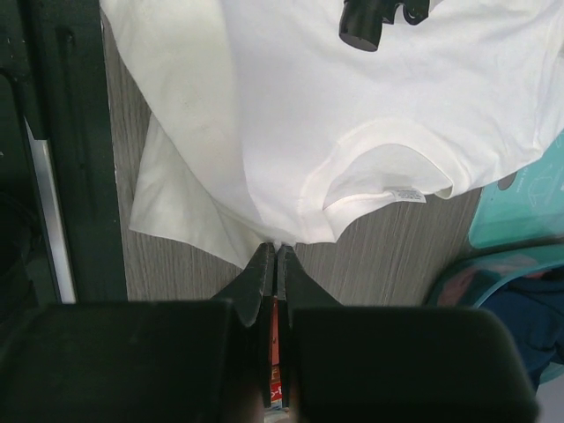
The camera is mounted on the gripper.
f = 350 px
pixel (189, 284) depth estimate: 315 mm
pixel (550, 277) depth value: 405 mm
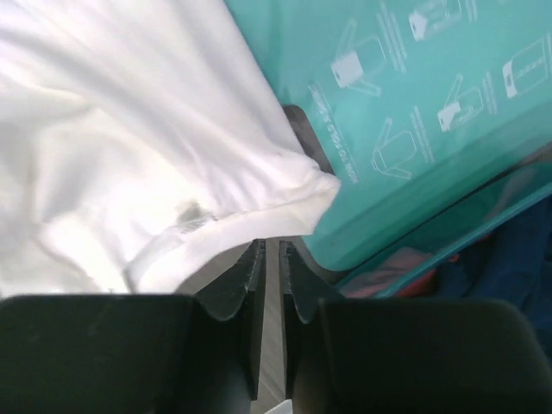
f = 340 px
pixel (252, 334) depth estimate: 90 mm
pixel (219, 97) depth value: 238 mm
